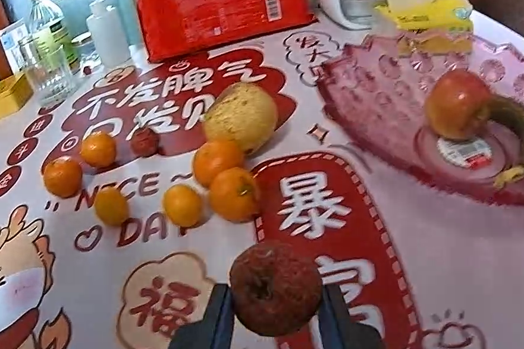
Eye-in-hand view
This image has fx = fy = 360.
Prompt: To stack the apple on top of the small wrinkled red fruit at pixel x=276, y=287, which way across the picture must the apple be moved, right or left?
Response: left

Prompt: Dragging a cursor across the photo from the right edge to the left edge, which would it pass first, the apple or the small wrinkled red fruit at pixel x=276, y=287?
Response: the apple

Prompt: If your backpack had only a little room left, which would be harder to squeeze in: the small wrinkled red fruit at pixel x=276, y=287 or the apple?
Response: the apple

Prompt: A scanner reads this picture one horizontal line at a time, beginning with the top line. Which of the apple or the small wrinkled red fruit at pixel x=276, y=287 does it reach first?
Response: the apple

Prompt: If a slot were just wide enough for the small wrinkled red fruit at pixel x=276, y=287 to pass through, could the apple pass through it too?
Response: no

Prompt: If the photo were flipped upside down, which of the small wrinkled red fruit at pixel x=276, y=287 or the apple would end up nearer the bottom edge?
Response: the apple

